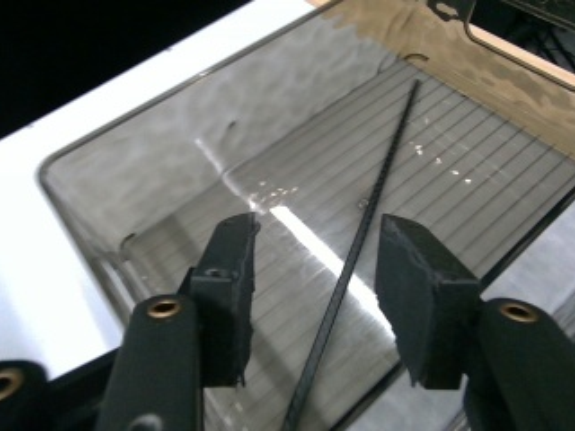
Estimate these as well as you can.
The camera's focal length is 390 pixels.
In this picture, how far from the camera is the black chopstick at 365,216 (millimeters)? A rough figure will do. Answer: about 228 mm
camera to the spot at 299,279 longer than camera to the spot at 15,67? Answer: no
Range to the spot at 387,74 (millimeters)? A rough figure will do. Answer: about 286 mm
